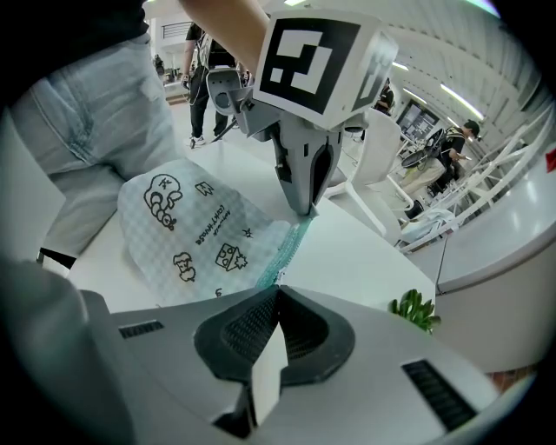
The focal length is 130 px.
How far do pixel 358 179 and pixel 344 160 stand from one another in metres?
1.80

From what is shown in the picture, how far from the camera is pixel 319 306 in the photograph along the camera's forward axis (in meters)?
0.07

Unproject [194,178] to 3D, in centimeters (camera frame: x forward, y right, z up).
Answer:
(11.1, -8.3, 4.1)

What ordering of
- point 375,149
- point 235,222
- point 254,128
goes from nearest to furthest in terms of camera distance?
point 254,128, point 235,222, point 375,149

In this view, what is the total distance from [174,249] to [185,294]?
0.04m

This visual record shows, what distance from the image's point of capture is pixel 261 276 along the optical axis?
0.13 m

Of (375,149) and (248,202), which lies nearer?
(248,202)

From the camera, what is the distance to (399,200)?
1.84m

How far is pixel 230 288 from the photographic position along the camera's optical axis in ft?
0.35

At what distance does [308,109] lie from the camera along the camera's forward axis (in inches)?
2.38

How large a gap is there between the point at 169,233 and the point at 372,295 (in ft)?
0.80

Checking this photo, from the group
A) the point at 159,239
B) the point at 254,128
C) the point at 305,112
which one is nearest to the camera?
the point at 305,112

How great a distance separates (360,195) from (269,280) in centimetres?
86.8

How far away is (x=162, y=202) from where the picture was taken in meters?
0.08

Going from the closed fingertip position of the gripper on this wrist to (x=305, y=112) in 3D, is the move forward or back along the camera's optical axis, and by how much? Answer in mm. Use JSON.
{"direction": "back", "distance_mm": 44}

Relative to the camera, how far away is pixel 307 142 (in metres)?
0.10

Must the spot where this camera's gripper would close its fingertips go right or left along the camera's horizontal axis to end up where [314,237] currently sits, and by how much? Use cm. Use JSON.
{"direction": "right", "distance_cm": 5.5}

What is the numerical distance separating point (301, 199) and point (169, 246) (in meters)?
0.14

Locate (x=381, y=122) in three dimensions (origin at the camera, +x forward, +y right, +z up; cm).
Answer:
(43.8, 47.9, 46.3)

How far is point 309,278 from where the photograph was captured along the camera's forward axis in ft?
0.48

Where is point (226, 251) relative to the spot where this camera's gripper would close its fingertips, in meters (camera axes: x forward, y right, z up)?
(0.013, -0.045, 0.023)

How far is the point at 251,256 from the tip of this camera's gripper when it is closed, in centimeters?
3.3

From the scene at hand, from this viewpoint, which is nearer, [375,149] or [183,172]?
[183,172]

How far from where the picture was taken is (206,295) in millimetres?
94

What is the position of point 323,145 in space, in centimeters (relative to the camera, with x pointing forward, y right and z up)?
(12.0, 4.4, 7.6)

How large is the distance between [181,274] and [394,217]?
45.51 inches

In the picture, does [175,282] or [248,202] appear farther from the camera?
[248,202]
